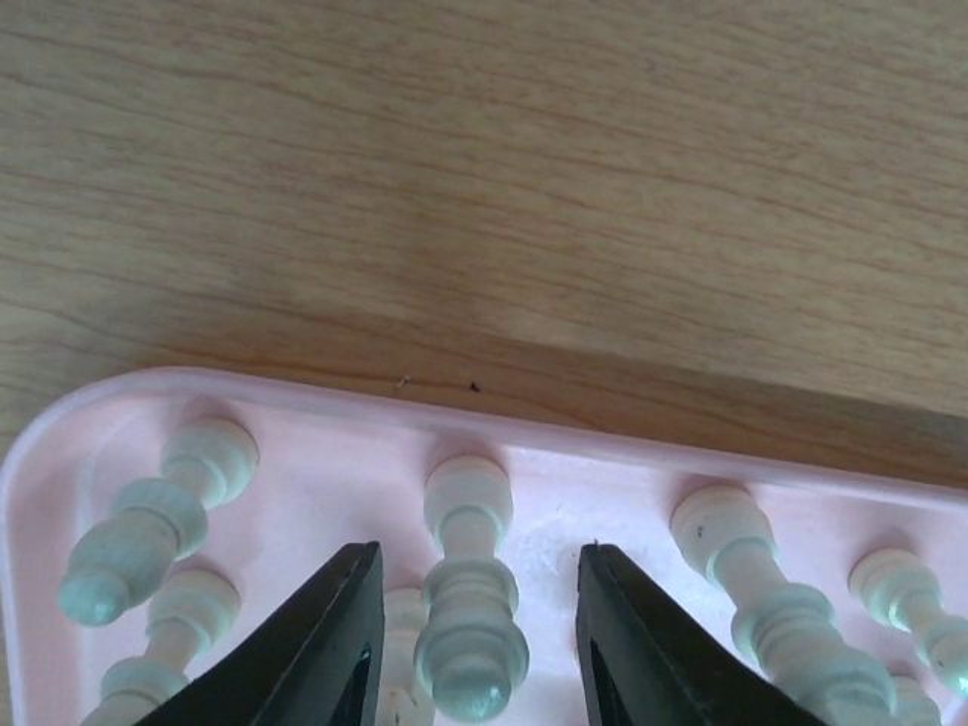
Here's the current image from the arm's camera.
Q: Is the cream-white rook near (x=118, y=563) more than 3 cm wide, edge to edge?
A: no
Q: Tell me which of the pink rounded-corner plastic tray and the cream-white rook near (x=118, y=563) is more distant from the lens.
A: the pink rounded-corner plastic tray
